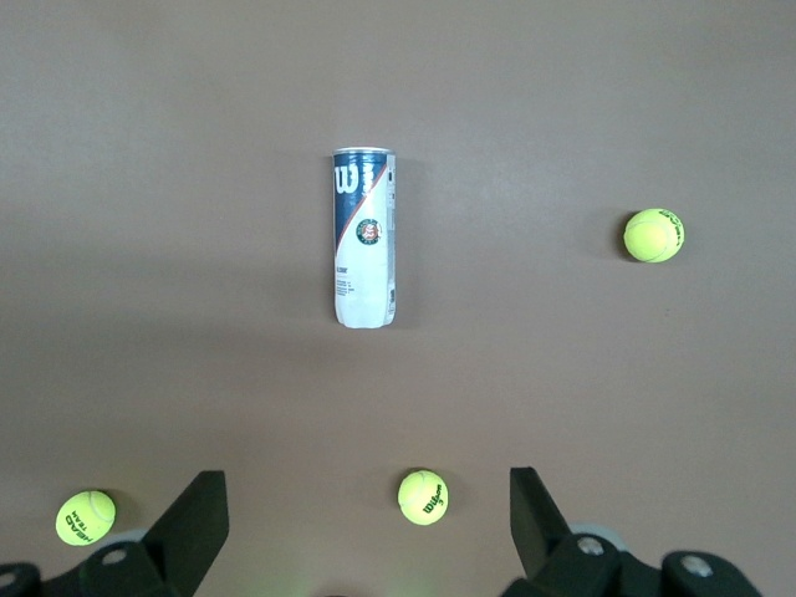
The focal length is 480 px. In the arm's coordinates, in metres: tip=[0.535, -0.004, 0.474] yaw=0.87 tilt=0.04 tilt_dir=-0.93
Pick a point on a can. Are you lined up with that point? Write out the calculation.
Can: pixel (363, 168)
Going straight down, the gripper lands at: (391, 295)
Gap right in the picture ≈ -0.029 m
Gap up in the picture ≈ 0.147 m
Picture right, in the arm's axes = (cos(yaw), sin(yaw)) = (cos(0.87), sin(0.87)) = (0.645, 0.764)
Picture up, in the arm's axes = (-sin(yaw), cos(yaw)) = (-0.764, 0.645)
Move = gap right × picture right + gap up × picture up = -0.029 × (0.645, 0.764) + 0.147 × (-0.764, 0.645) = (-0.131, 0.073) m
Target = tip + move = (0.535, -0.004) + (-0.131, 0.073) = (0.404, 0.069) m
Length of the move = √((-0.131)² + 0.073²) = 0.150 m
Lined up (within 0.02 m)? 0.150 ≥ 0.02, so no
